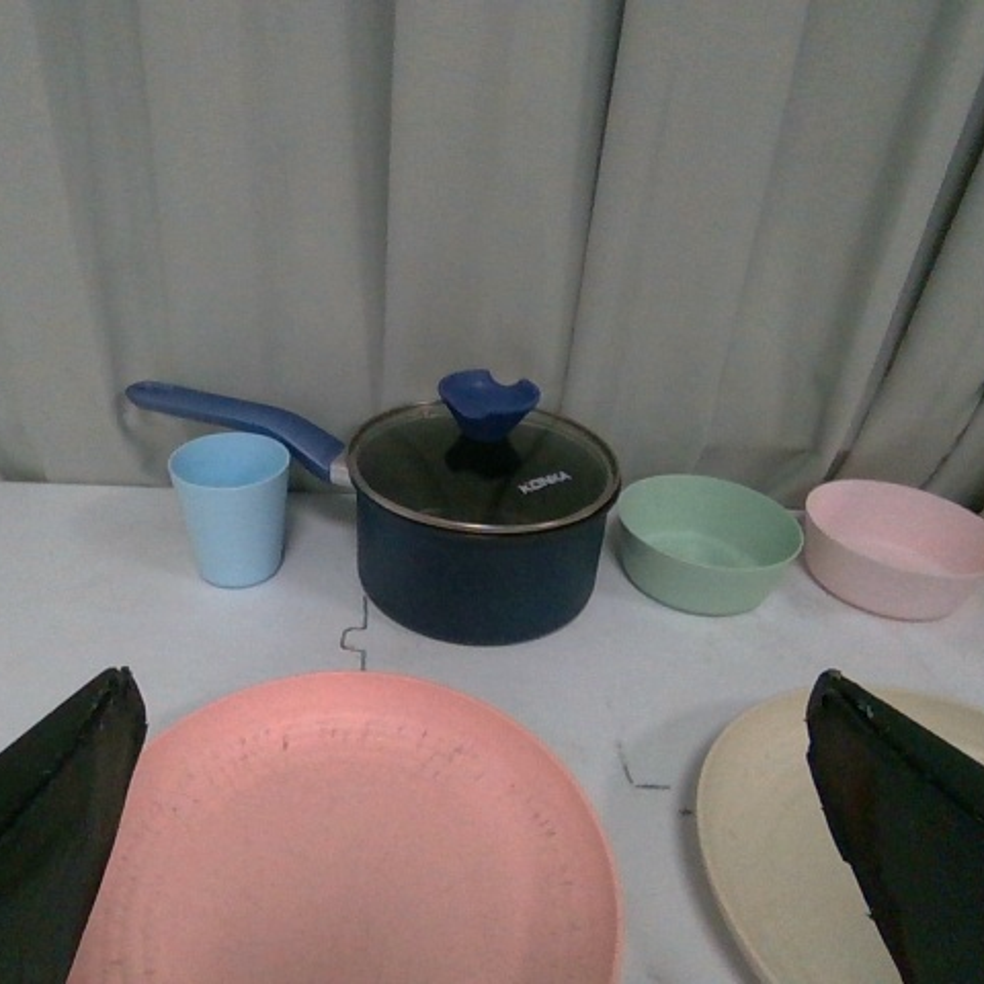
**lateral offset of the pink plate seen at (361, 839) from the gripper fingers?**
0.7 in to the left

**As seen by the hand camera, should the hand move up or down to line up on the pink plate seen at (361, 839)?
1. up
2. down**
2

**How much more forward travel do the fingers need to be level with the pink plate seen at (361, 839)?
1. 6.8 in
2. 1.8 in
3. 3.5 in**
1

